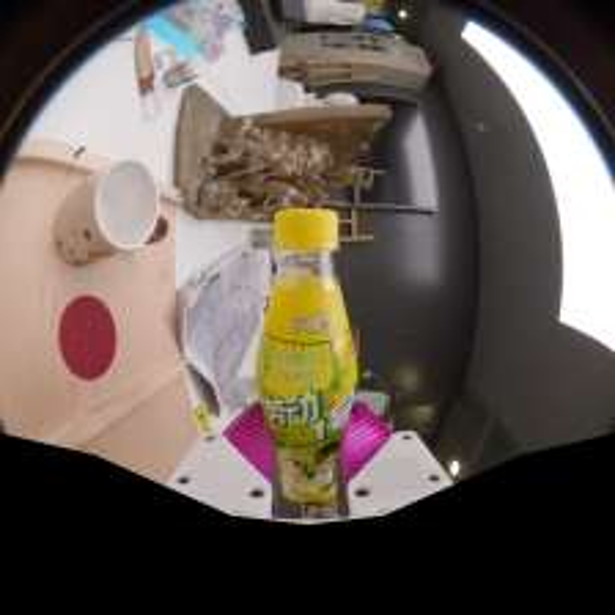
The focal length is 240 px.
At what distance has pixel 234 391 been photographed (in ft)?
1.740

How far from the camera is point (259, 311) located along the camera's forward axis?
790 mm

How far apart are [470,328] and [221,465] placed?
3.070 m

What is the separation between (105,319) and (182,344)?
0.165 metres

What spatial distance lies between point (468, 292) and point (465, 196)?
113.3 cm

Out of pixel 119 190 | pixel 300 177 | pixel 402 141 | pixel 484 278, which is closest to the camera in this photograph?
pixel 119 190

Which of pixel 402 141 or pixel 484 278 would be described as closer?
pixel 402 141

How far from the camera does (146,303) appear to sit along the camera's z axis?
284 millimetres

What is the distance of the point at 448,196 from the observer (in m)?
2.129

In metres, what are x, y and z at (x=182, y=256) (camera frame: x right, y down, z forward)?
(-0.221, -0.088, 0.377)

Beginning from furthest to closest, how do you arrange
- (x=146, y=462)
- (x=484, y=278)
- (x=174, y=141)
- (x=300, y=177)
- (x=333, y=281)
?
(x=484, y=278) > (x=300, y=177) > (x=174, y=141) > (x=146, y=462) > (x=333, y=281)

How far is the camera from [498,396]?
1.728 metres

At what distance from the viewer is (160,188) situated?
0.869 ft

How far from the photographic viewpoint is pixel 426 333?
2460 mm

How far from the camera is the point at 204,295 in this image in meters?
0.442

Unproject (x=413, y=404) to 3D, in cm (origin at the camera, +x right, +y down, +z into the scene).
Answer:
(133.9, 124.9, 266.5)

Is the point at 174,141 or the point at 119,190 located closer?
the point at 119,190

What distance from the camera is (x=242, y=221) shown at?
63.4cm

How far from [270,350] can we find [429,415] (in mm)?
3625

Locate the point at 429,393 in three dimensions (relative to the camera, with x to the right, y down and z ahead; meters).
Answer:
(1.540, 1.103, 2.616)

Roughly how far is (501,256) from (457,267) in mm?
575

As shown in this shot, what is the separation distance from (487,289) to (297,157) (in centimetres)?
262.7
